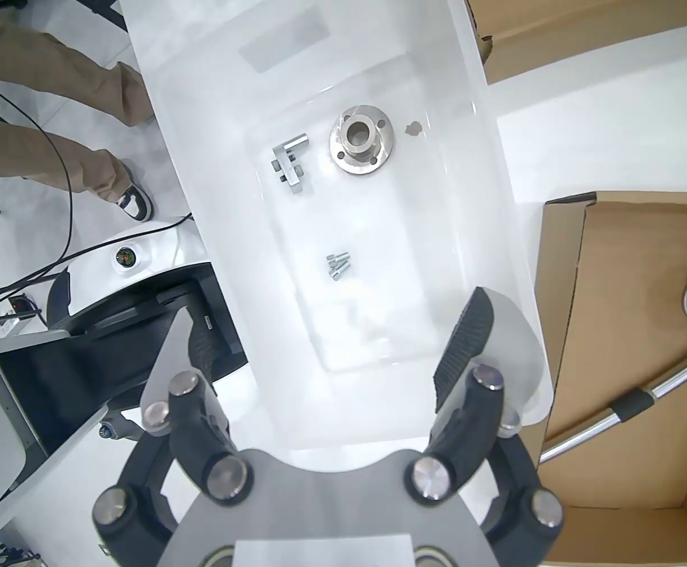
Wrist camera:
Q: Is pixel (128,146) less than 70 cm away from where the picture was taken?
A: No.
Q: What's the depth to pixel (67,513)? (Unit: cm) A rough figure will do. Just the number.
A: 151
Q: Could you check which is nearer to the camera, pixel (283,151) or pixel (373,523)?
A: pixel (373,523)
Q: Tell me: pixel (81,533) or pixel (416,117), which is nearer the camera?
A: pixel (416,117)
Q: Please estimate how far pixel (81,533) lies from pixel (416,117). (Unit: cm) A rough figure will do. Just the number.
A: 277
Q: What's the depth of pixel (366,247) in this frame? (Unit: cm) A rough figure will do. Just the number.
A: 27
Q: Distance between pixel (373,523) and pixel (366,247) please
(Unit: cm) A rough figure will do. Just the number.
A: 23
